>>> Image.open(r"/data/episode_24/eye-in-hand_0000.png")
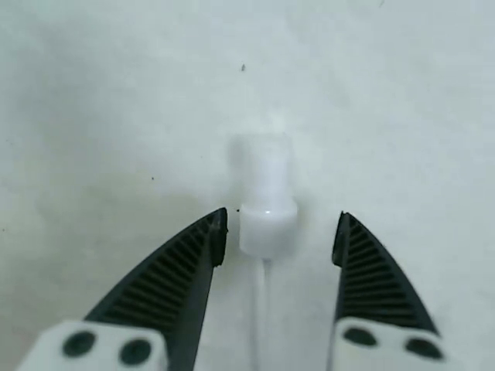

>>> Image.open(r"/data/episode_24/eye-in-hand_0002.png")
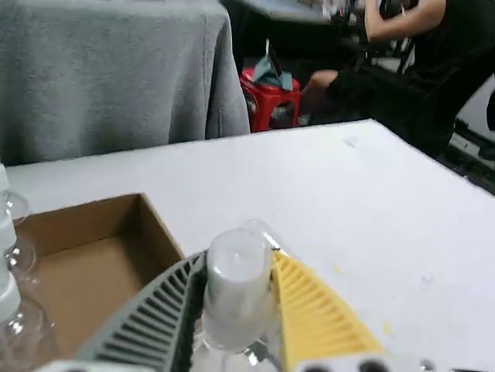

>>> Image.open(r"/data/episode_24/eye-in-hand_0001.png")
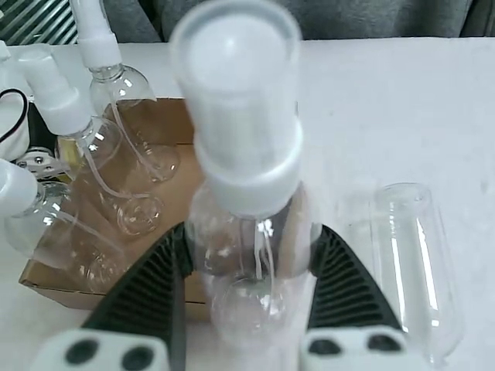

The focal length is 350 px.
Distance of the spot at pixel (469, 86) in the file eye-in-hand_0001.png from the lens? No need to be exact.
34 cm.
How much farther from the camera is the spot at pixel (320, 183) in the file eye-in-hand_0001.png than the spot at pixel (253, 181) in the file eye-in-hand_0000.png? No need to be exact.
15 cm.
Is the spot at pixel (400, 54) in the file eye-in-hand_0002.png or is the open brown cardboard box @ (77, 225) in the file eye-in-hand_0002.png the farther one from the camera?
The spot at pixel (400, 54) in the file eye-in-hand_0002.png.
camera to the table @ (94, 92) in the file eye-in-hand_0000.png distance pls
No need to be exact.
14 cm.
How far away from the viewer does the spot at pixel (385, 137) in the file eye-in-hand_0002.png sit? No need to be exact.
67 cm.
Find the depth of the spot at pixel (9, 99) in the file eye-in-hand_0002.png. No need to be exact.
42 cm.
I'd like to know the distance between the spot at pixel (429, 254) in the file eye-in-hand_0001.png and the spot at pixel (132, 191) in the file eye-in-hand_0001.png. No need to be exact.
23 cm.
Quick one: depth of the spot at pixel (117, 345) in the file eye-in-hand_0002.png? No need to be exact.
8 cm.
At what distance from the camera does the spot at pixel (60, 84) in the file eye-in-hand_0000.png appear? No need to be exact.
14 cm.
